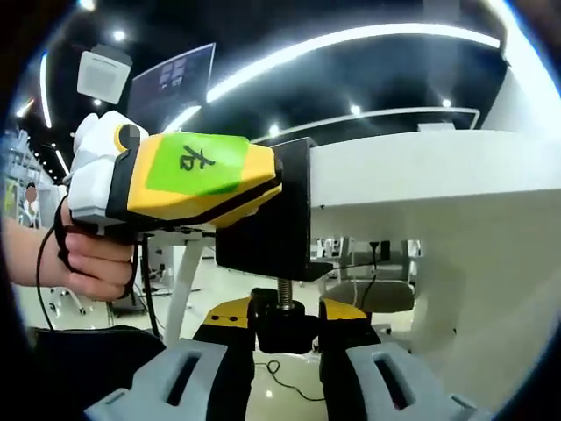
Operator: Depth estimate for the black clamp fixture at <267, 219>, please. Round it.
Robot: That's 0.07 meters.
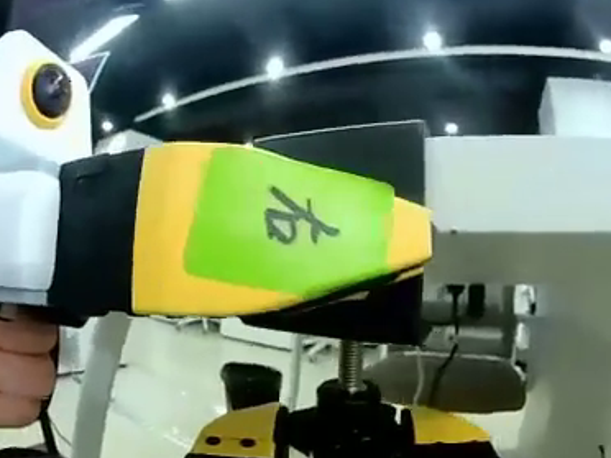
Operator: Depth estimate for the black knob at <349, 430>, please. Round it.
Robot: That's 0.09 meters.
